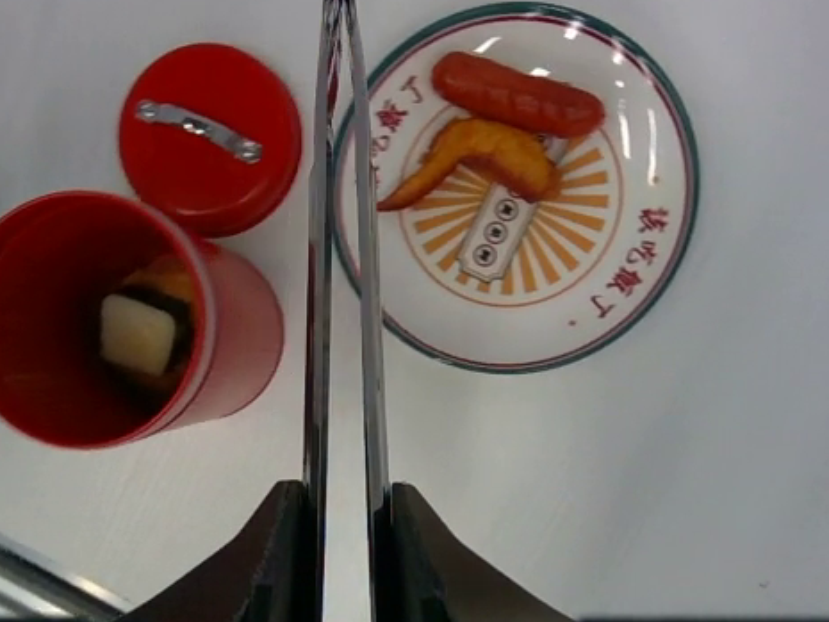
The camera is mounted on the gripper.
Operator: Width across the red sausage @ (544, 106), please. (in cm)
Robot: approx. 2.7 cm
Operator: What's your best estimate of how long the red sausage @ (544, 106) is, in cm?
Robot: approx. 9.1 cm
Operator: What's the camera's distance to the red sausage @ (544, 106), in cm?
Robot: approx. 36.3 cm
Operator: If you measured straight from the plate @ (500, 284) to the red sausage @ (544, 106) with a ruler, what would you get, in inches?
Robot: approx. 3.8 in
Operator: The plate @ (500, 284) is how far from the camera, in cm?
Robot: approx. 40.0 cm
